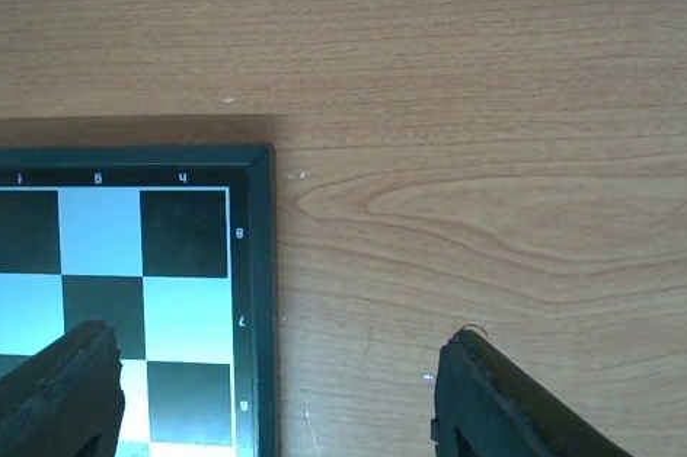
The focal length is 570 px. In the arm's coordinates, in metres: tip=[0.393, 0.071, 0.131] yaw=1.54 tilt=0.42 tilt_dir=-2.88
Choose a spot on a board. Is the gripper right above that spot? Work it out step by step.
Board: at (149, 240)
Spot straight below the gripper: (326, 232)
Error right in the image ≈ -0.063 m
Error up in the image ≈ -0.002 m
Image right, in the arm's axes = (cos(yaw), sin(yaw)) = (cos(1.54), sin(1.54)) = (0.031, 1.000)
Image up, in the arm's axes = (-sin(yaw), cos(yaw)) = (-1.000, 0.031)
Move = error right × image right + error up × image up = -0.063 × (0.031, 1.000) + (-0.002) × (-1.000, 0.031) = (0.000, -0.063) m
New position = tip + move = (0.393, 0.071) + (0.000, -0.063) = (0.393, 0.008) m
Length of the move = √(0.000² + (-0.063)²) = 0.063 m
Lined up (within 0.02 m)? 0.063 ≥ 0.02, so no
